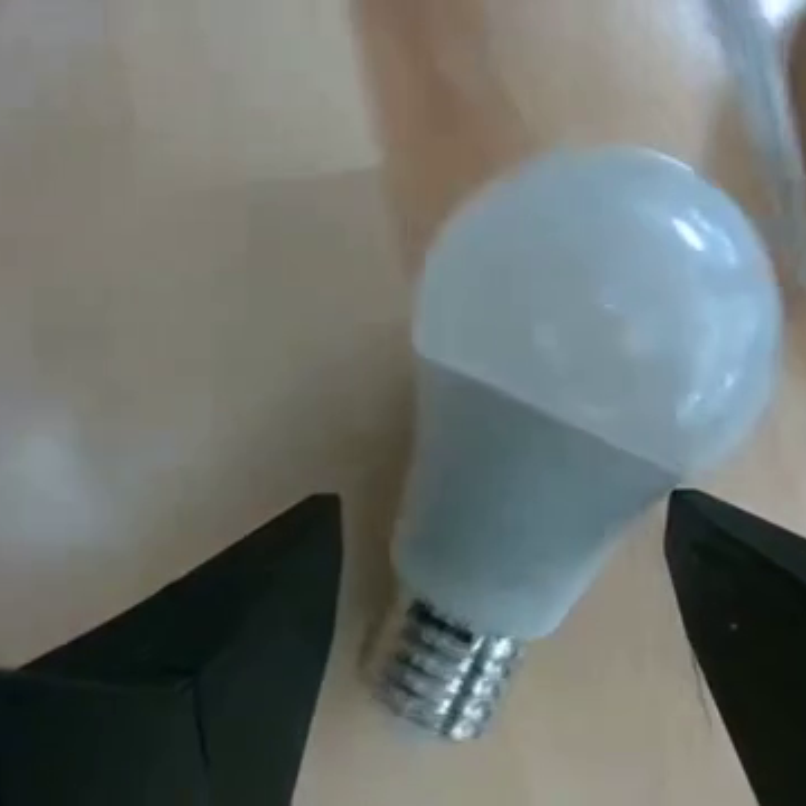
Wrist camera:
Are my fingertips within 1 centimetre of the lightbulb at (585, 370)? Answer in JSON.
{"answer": false}
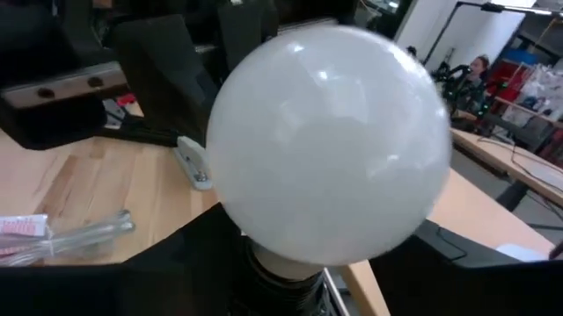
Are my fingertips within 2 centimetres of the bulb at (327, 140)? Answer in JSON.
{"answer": false}
